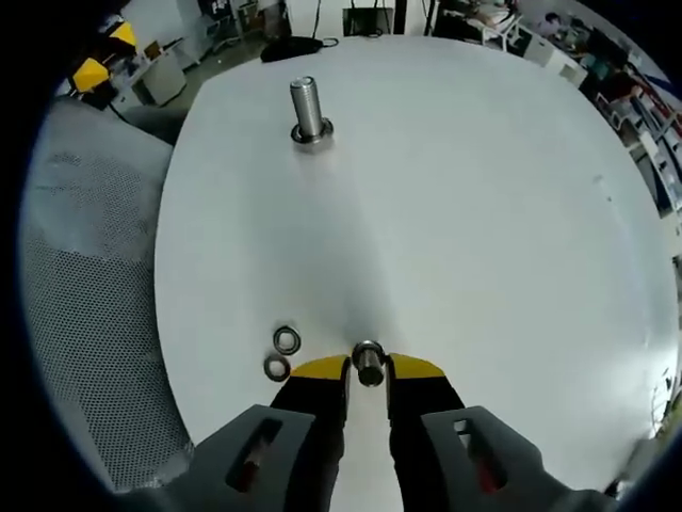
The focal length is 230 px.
[request] is the camera less than 0.09 metres away from the white table at (481, 212)
[reply] No.
[request] the short threaded stud at (305, 110) further than 0.07 metres from cam
[reply] Yes.
[request] For this image, is the camera closer to point (451, 232) or not, when compared with point (217, 141)?
[reply] Yes.
[request] Depth of point (190, 244) from the viewer? A rough figure will do.
[reply] 0.16 metres or so.
[request] Depth to point (540, 301), please. A rough figure will do.
[reply] It's 0.14 metres away.
[request] Point (193, 302) and point (220, 142): which of them is farther from the lens?
[reply] point (220, 142)
